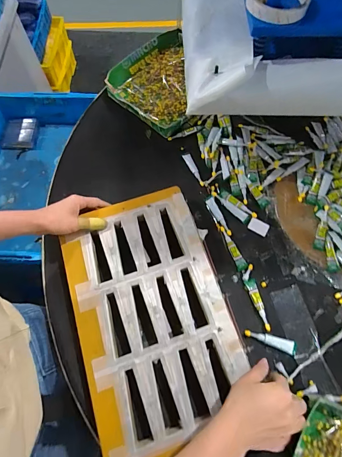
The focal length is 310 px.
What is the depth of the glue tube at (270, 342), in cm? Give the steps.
Endpoints: (245, 330), (296, 351)
Actual span ≈ 8.9 cm
Span in pixels = √((296 - 245)² + (351 - 330)²) = 55 px
Distance = focal length · actual span / span in pixels = 310 · 8.9 / 55 = 50.2 cm
